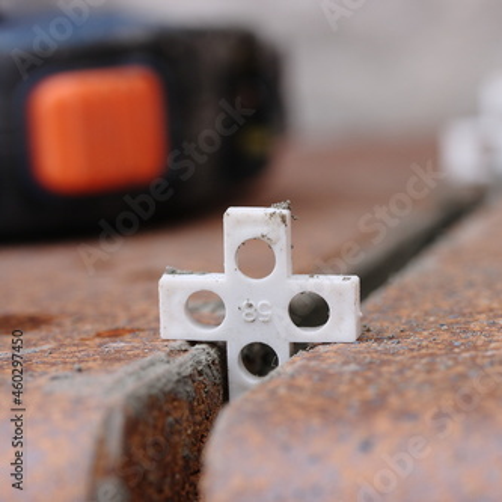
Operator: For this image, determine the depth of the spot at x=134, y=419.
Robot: 18.4 cm.
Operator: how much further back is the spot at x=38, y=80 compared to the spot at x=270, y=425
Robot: 11.1 cm.
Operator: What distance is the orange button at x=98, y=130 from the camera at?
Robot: 29.2 cm.
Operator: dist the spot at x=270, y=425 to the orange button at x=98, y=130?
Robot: 12.8 cm.
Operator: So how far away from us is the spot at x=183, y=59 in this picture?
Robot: 31.3 cm.
